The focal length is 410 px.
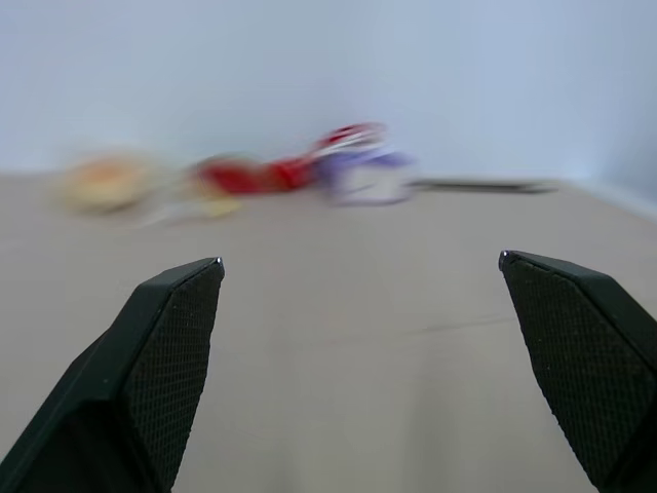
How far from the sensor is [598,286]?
73 mm

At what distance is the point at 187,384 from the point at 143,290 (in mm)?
20

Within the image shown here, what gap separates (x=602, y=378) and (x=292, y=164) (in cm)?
62.1

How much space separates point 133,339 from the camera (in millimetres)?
63

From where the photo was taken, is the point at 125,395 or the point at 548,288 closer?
the point at 125,395

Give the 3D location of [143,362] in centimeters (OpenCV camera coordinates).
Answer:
(-2.8, 1.7, 6.1)

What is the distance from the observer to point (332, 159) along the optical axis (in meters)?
0.603

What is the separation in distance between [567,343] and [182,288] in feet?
0.241

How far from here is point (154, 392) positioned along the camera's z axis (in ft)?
0.212

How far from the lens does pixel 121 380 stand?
0.057 metres

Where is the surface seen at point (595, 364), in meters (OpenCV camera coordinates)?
(0.045, 0.020, 0.068)

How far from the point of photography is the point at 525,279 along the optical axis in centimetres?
9.2

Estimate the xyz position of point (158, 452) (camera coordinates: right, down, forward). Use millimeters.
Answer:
(-28, 34, 66)

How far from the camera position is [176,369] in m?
0.072

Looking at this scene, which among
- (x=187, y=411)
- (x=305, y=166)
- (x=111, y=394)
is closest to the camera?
(x=111, y=394)

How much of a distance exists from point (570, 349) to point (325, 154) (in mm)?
569

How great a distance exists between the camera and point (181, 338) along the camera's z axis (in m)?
0.075

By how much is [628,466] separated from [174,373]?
7.5 cm

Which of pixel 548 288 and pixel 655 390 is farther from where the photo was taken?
pixel 548 288

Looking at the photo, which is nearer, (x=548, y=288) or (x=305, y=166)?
(x=548, y=288)

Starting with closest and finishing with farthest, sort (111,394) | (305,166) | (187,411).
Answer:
(111,394) → (187,411) → (305,166)

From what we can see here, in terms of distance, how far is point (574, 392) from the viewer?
0.073 m

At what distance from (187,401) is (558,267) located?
79 millimetres
